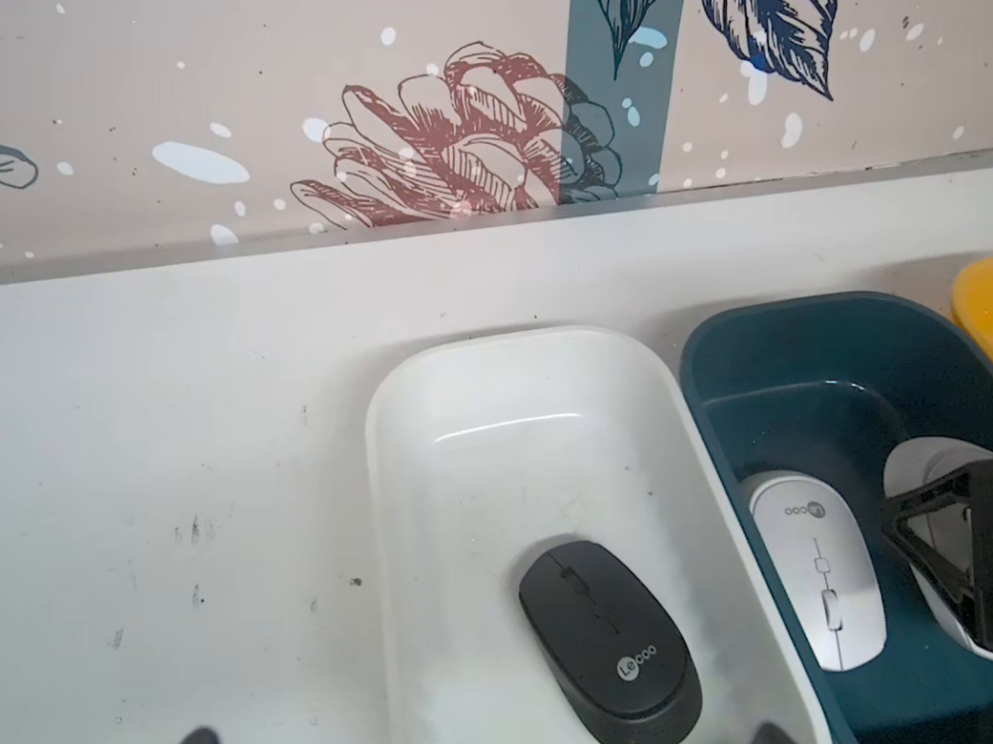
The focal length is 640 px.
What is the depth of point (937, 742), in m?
0.293
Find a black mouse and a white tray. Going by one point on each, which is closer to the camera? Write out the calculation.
Black mouse: pixel (609, 634), depth: about 29.5 cm
White tray: pixel (531, 436), depth: about 39.2 cm
Comparison: 29.5 < 39.2
Closer: black mouse
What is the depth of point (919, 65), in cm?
52.3
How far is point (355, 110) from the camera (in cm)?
47.7
